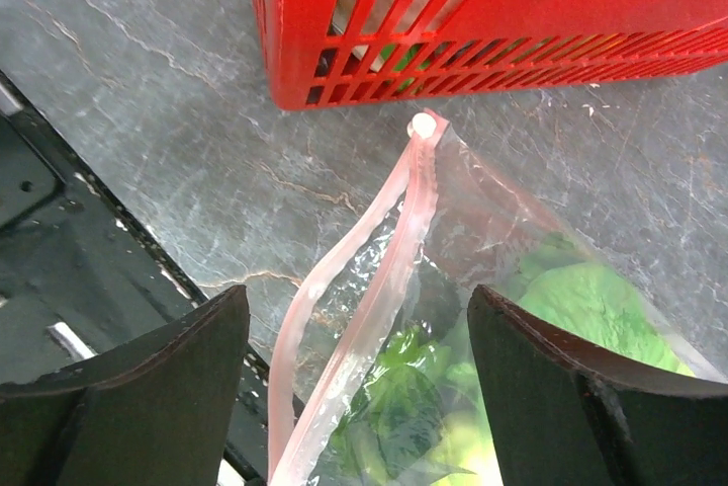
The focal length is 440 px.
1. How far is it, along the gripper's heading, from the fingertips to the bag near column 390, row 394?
2 cm
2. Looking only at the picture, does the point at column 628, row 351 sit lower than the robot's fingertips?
yes
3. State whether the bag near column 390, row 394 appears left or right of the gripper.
right
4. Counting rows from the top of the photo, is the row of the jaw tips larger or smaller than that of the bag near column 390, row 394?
smaller
